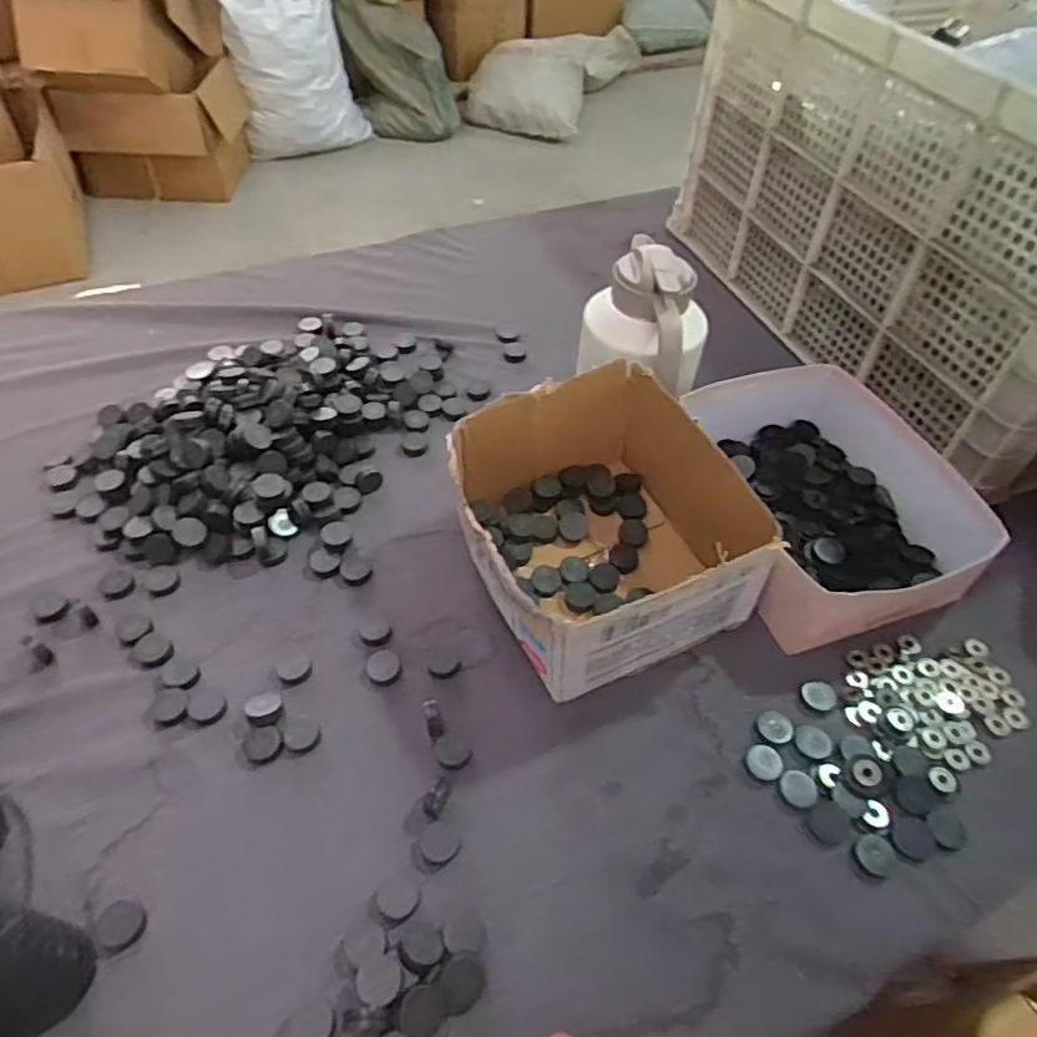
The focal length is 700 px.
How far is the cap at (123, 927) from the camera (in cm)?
54.8
